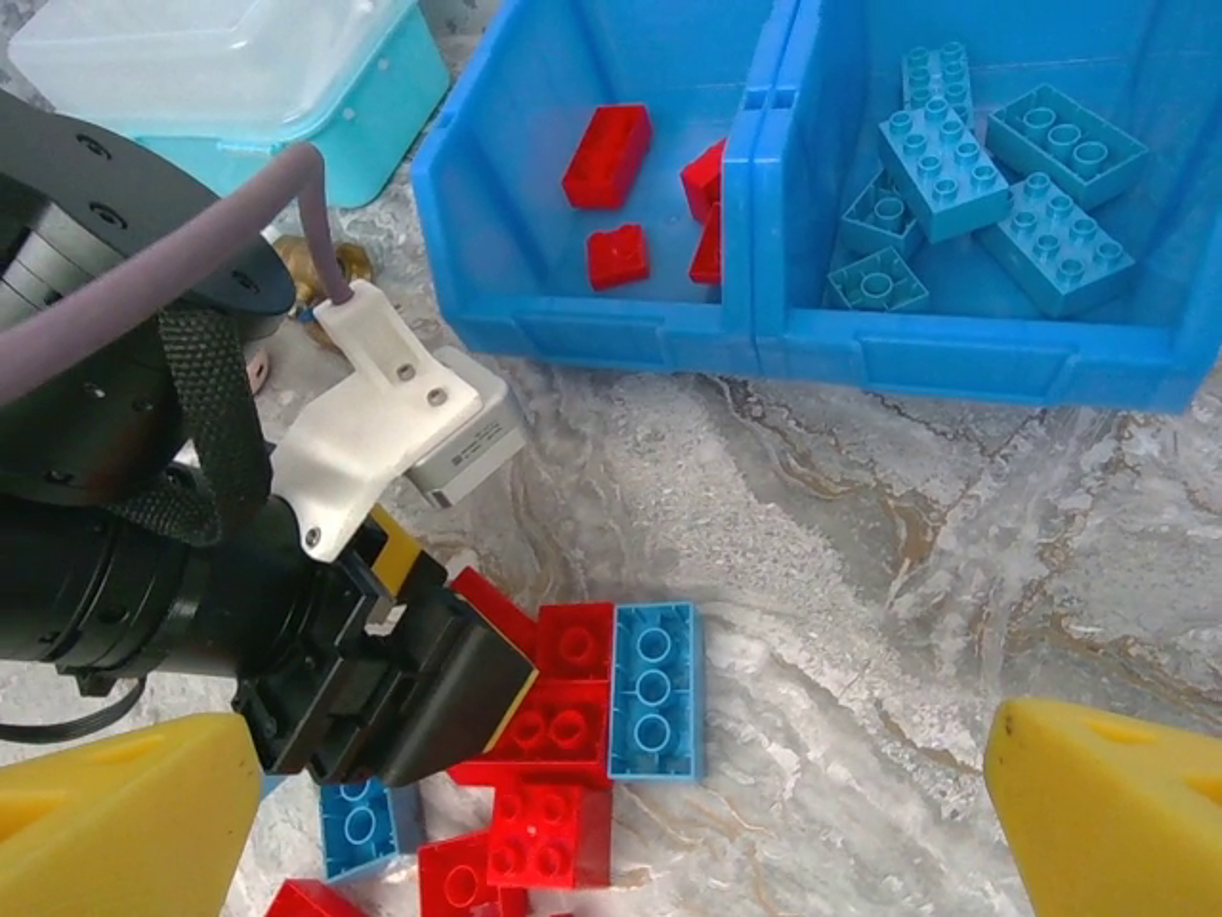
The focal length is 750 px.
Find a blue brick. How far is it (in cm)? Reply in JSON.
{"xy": [655, 744], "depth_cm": 26.9}
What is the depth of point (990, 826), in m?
0.244
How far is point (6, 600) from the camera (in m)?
0.161
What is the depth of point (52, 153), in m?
0.134
